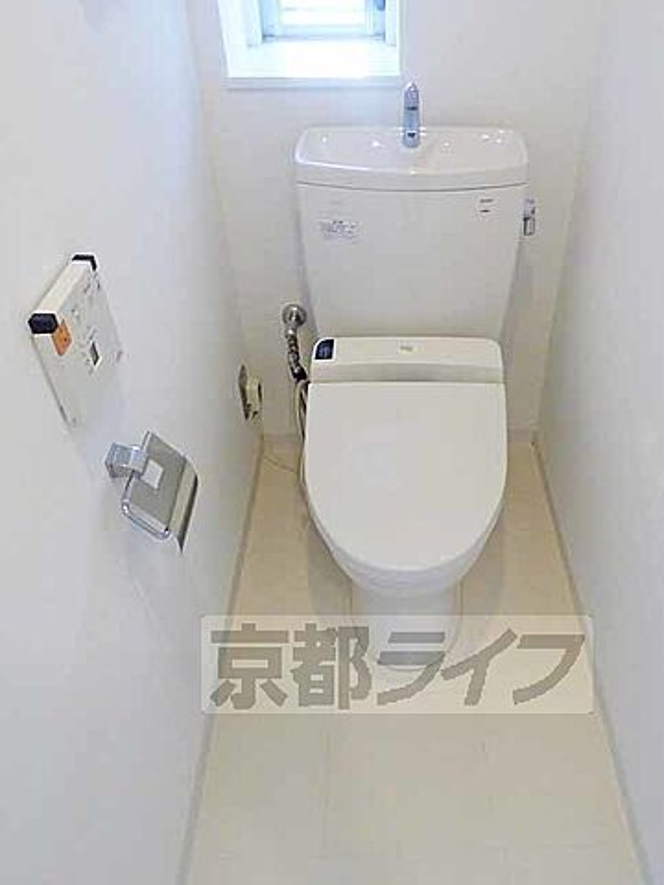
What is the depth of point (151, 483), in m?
0.827
